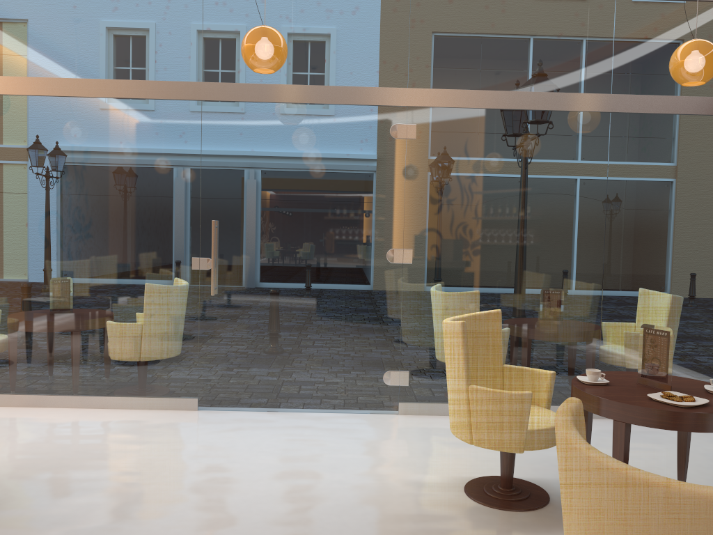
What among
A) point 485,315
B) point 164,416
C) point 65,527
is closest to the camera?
point 65,527

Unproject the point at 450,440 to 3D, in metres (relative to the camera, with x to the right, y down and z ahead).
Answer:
(0.68, 1.25, 4.45)

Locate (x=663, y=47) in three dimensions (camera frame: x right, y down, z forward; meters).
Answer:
(2.46, -1.76, 4.95)

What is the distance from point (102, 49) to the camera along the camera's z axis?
4878mm

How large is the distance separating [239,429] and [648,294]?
3.43 meters

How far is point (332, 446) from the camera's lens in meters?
4.26

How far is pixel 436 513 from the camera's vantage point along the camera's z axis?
10.7 feet

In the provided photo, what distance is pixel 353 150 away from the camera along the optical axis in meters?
4.95

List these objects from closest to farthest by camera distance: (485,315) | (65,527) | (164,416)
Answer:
1. (65,527)
2. (485,315)
3. (164,416)

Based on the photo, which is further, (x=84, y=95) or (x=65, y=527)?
(x=84, y=95)

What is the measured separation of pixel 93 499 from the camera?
3.33 meters

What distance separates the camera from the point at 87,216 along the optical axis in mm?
4946

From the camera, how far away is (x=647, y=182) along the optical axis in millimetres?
5002

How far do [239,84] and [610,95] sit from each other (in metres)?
2.97

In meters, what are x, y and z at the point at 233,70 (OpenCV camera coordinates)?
(-0.98, -1.57, 4.91)

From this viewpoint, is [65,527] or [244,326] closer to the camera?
[65,527]

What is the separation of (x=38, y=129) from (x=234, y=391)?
2600mm

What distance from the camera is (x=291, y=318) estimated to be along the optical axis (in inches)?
197

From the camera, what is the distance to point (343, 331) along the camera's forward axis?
16.5ft

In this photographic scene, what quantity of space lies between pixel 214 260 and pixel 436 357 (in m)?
1.96

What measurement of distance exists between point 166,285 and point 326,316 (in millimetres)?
1310

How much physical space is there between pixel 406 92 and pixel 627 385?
2.78m

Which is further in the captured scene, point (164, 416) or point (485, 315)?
point (164, 416)
